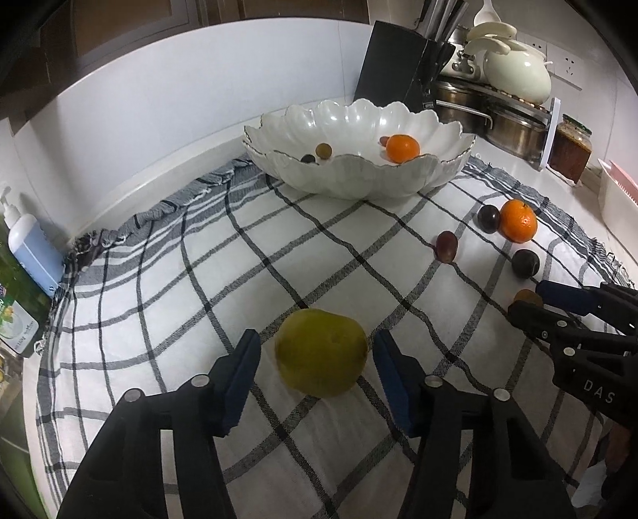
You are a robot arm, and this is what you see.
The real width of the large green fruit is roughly 44 mm.
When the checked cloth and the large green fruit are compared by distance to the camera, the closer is the large green fruit.
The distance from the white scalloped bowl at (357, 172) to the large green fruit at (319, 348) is 139 mm.
